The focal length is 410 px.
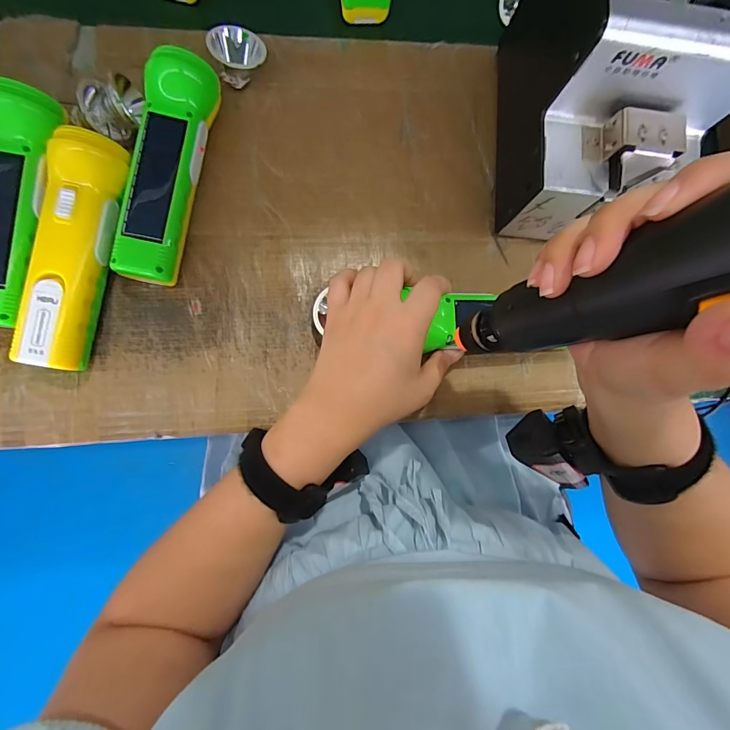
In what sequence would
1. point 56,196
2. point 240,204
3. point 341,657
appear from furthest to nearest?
point 240,204
point 56,196
point 341,657

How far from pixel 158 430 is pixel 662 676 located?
32.0 cm

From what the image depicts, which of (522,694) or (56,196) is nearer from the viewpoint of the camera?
(522,694)

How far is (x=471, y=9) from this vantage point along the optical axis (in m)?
0.459

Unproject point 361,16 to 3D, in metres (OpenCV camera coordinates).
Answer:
(-0.003, -0.311, 0.365)

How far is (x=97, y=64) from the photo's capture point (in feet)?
1.101

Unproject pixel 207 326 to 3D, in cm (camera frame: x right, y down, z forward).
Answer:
(-12.4, -3.0, 32.1)

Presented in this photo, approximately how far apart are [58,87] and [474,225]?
0.354 m

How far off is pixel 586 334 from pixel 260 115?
315mm

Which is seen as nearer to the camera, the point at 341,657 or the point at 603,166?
the point at 341,657

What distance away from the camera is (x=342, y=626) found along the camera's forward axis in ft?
0.551

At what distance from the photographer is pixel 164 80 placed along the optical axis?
0.961ft

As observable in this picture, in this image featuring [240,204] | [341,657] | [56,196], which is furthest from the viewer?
[240,204]

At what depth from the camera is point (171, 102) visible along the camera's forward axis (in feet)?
0.966

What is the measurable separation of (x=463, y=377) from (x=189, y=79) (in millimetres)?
309

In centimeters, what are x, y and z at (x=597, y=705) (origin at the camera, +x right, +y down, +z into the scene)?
(8.8, 12.9, 15.4)

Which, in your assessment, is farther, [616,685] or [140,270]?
[140,270]

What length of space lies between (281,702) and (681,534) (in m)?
0.255

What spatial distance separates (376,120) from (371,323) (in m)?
0.201

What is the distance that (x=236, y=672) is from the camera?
0.163 meters

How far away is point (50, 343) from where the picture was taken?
0.909 feet

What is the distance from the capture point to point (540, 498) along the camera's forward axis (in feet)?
1.319

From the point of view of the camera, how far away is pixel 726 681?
0.163 metres
